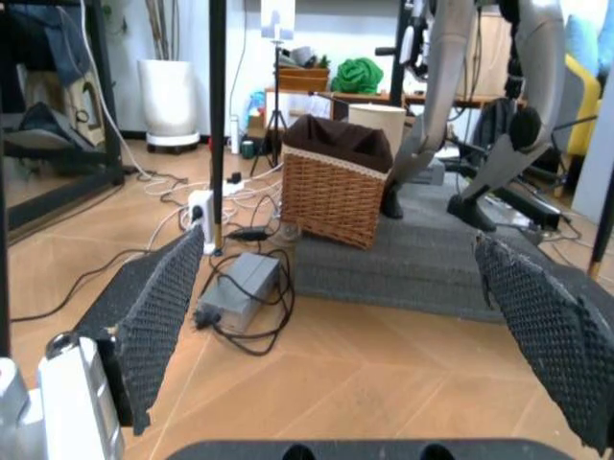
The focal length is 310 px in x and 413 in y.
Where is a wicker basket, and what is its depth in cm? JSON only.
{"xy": [331, 196], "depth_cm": 91.0}
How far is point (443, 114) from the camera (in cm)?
92.0
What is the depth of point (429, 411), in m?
0.63
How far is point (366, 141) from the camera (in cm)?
122.1
